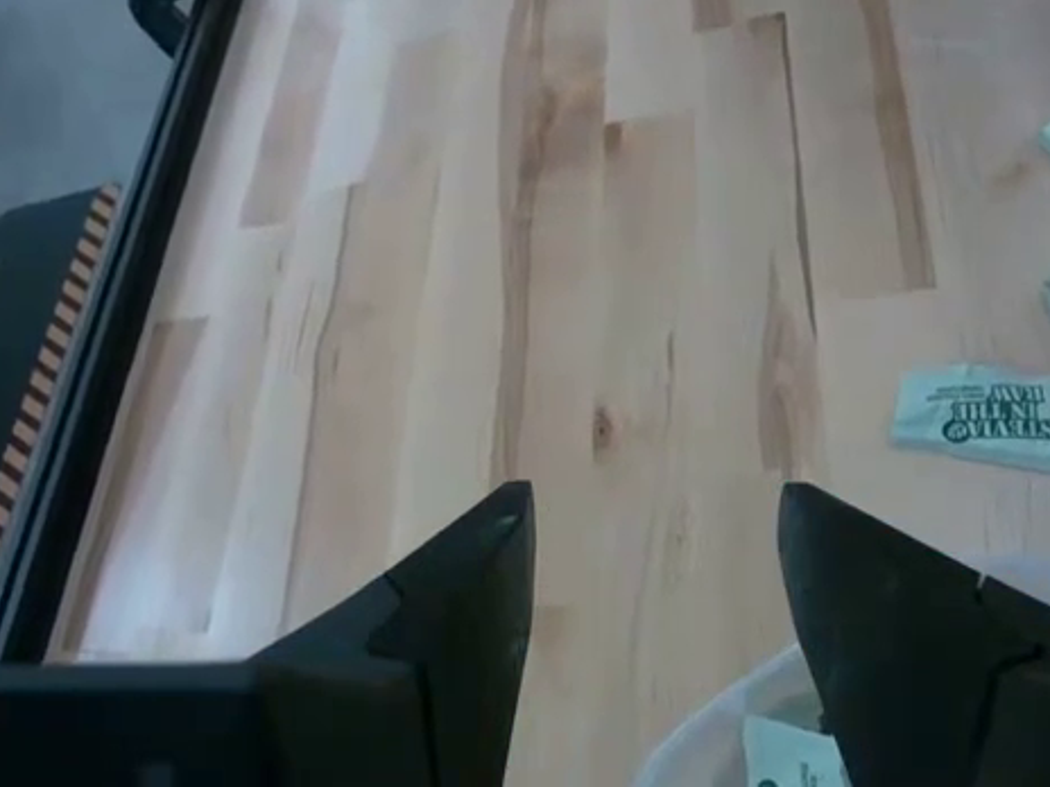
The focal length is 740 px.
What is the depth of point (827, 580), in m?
0.088
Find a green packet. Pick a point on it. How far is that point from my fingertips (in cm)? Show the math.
Where the fingertips would meet: at (660, 515), depth ≈ 11.0 cm
Green packet: at (980, 412), depth ≈ 23.9 cm
Forward = object depth − fingertip depth = 23.9 − 11.0 = 12.9 cm
Right of the fingertips ≈ 11.7 cm
Down from the fingertips ≈ -1.1 cm
Total distance = √(forward² + right² + down²) = √(12.9² + 11.7² + (-1.1)²) = 17.5 cm
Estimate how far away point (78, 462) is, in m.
0.372
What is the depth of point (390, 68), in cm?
41.9
